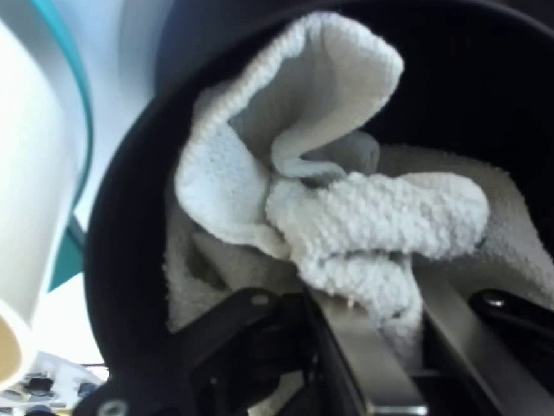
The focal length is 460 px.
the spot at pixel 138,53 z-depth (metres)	0.147
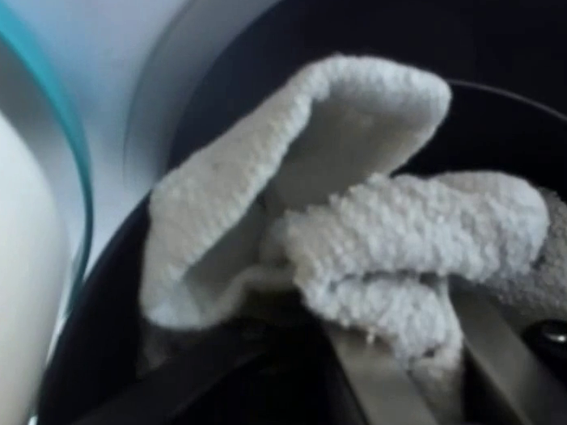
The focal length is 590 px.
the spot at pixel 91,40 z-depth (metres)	0.131
